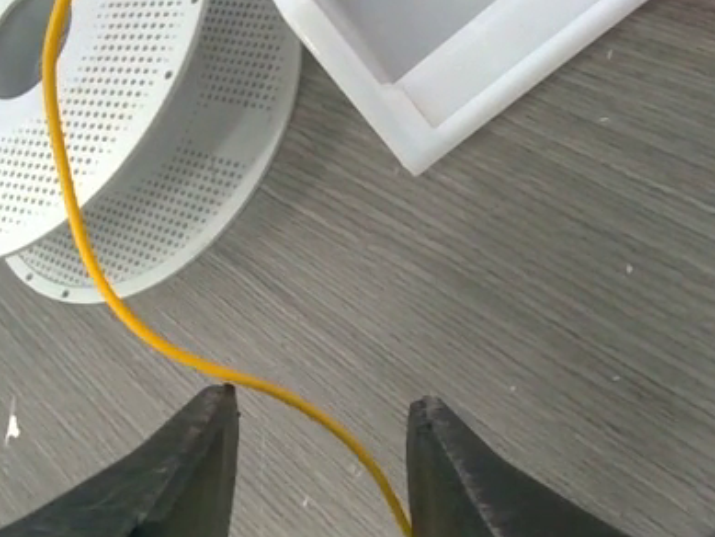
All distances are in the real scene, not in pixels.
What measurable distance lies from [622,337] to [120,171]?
0.18 meters

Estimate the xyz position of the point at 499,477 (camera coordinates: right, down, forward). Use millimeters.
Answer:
(18, 27, 101)

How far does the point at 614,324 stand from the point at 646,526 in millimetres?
62

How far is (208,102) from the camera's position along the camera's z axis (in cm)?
36.7

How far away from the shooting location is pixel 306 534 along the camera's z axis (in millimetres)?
279

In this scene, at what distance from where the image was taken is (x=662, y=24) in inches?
10.89

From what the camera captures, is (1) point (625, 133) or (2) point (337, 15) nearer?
(1) point (625, 133)

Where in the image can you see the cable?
(98, 280)

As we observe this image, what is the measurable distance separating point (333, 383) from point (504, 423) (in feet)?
0.22

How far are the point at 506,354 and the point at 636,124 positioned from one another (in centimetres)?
8.8

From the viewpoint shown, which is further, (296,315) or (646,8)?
(296,315)

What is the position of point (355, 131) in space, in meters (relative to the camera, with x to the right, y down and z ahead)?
(-0.001, -0.055, 0.325)

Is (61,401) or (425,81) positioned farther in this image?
(61,401)

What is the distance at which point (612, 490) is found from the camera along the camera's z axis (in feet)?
0.78

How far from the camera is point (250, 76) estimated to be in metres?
0.36

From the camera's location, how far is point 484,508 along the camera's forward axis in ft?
0.29

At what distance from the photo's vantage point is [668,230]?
0.834 feet

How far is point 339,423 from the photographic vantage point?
287 mm
